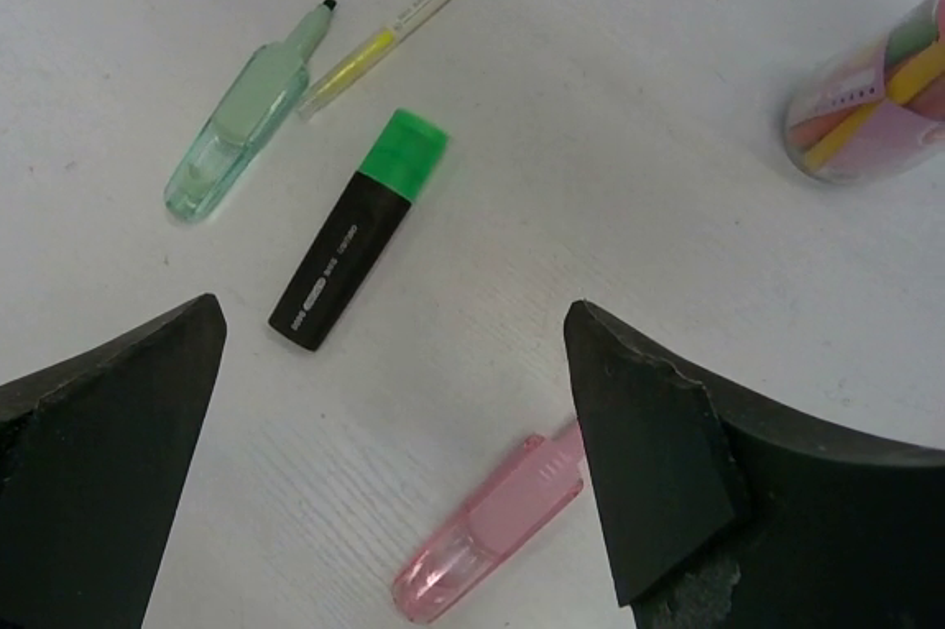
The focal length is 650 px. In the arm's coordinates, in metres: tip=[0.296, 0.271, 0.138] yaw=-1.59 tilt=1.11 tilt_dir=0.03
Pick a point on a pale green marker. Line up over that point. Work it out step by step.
Pale green marker: pixel (239, 128)
Spot straight below the gripper: (433, 349)
Offset right in the picture ~ -0.082 m
Offset up in the picture ~ 0.092 m
Picture right, in the arm's axes = (cos(yaw), sin(yaw)) = (cos(-1.59), sin(-1.59)) = (-0.019, -1.000)
Picture up, in the arm's axes = (-sin(yaw), cos(yaw)) = (1.000, -0.019)
Move = offset right * picture right + offset up * picture up = -0.082 * (-0.019, -1.000) + 0.092 * (1.000, -0.019) = (0.094, 0.080) m
Goal = tip + move = (0.296, 0.271) + (0.094, 0.080) = (0.390, 0.351) m
Distance to move = sqrt(0.094**2 + 0.080**2) = 0.123 m
Already lined up (within 0.02 m)? 0.123 >= 0.02, so no
